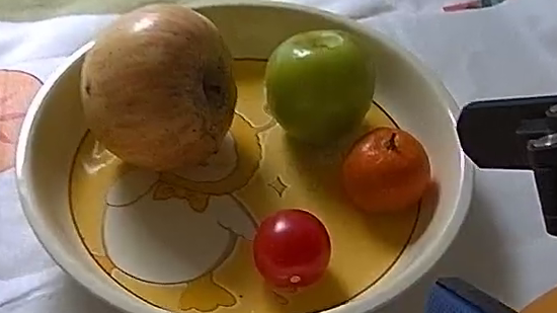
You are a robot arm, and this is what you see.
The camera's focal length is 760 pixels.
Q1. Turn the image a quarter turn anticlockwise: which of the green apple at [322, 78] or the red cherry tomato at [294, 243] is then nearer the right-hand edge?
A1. the red cherry tomato

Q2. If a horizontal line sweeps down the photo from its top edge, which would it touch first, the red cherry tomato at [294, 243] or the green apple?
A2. the green apple

